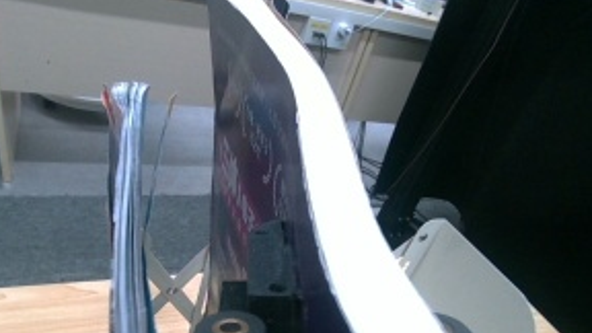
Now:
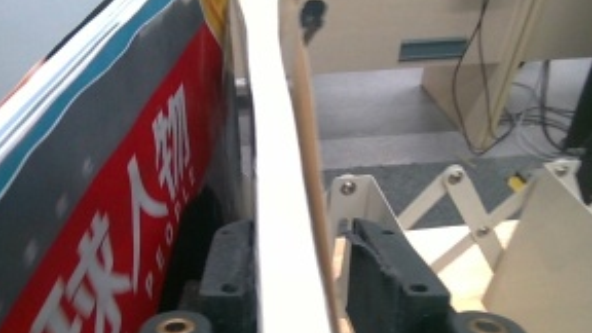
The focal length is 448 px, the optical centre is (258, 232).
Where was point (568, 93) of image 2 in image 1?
[377, 146]
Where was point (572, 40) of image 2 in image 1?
[382, 106]
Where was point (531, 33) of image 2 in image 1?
[353, 98]
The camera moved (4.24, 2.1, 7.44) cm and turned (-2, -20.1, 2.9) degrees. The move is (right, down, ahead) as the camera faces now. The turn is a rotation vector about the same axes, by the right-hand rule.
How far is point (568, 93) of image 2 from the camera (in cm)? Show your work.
Match in image 1: (377, 146)
Lens distortion: small
With the camera's turn undone = (377, 146) rotated by (2, 20.1, -2.9) degrees = (567, 101)
Shift in y = 101 - 93 = 8 px, too small to triangulate
Depth ≈ 179.7 cm
